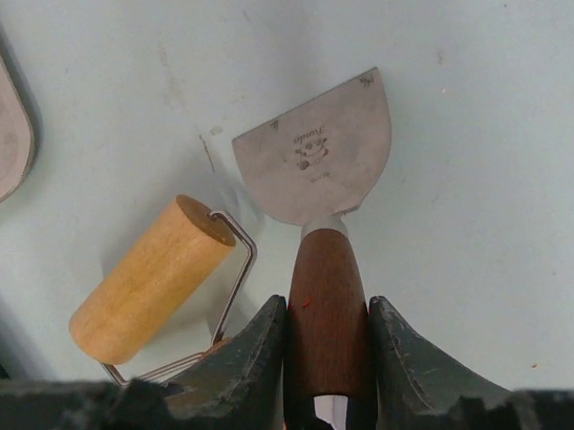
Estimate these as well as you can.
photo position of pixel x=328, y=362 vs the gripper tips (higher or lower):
lower
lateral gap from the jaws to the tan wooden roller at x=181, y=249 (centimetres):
7.3 to the left
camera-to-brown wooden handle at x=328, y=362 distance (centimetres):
10.9
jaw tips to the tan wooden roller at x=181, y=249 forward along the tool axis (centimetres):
6.2
